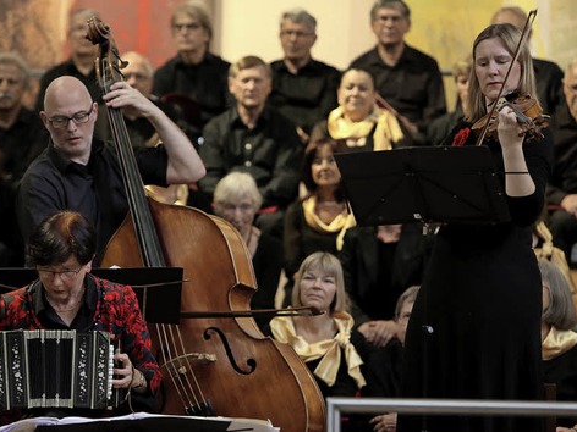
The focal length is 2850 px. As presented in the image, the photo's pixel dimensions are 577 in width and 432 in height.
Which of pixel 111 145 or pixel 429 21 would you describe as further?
pixel 429 21

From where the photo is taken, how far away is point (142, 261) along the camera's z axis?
32.7 ft

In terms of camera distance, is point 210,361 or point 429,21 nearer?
point 210,361

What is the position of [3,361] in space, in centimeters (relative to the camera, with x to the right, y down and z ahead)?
(-83, 42, 828)

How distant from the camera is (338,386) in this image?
12964 millimetres

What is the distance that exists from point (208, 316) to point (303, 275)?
3.31 metres

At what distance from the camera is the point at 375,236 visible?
14959mm

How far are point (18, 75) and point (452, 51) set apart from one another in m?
4.16

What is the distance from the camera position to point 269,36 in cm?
2055

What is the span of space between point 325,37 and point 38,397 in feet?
40.7

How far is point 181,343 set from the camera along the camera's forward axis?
32.6ft

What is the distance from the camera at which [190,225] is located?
10.2 meters

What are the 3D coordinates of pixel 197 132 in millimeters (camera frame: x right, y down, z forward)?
(-544, -500, 17010)

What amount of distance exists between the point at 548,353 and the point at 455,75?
15.9ft

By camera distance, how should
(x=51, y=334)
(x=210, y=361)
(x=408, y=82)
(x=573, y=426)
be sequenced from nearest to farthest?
(x=51, y=334), (x=210, y=361), (x=573, y=426), (x=408, y=82)

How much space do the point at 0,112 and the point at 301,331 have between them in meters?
4.64

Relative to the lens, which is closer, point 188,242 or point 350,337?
point 188,242

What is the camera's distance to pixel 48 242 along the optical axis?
8.48 m

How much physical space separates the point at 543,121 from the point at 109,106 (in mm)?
2266

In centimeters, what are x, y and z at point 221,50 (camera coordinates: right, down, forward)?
(-48, -119, 2054)

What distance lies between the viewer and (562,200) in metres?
15.9

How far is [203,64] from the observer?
17870 mm

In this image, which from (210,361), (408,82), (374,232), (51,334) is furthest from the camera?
(408,82)
